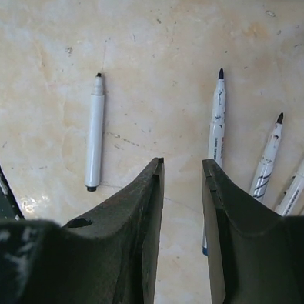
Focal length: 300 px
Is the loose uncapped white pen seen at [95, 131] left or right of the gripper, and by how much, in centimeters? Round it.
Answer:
6 cm left, roughly.
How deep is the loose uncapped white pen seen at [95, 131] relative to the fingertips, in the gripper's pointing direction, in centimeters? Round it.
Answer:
5 cm in the pointing direction.
